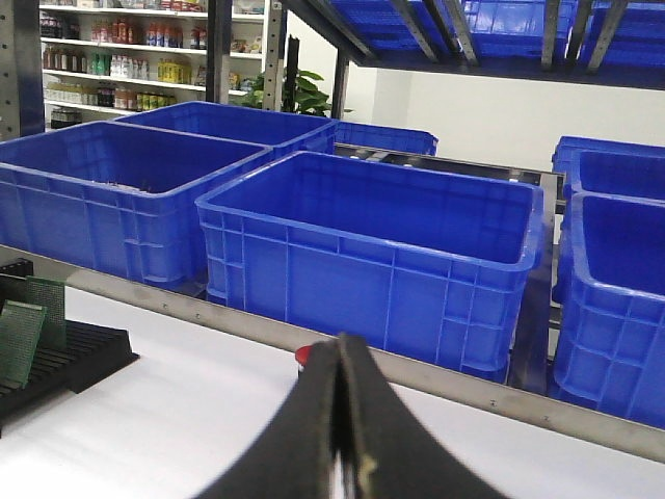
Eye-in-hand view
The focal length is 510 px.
point 139,421 vs point 265,231 closest ... point 139,421
distance camera to point 275,221 (mm) ... 630
camera-to-point 565,372 distance (mm) ... 566
viewer distance to point 364,299 (mm) ... 626
measured depth of point 90,155 (mm) ... 1077
